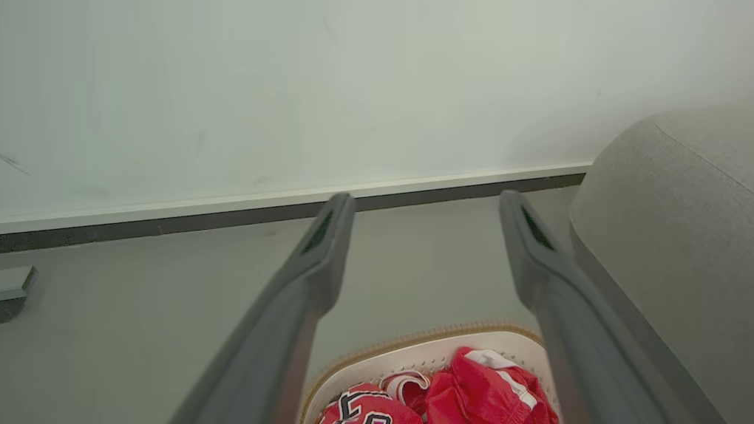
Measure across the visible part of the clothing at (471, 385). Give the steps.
Real span ≈ 13.2 cm
Endpoints: (430, 385), (539, 385)
Span in the image = 539 − 430 = 109 px
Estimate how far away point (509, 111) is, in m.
0.733
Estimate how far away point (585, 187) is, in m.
0.616
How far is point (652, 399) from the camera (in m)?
0.052
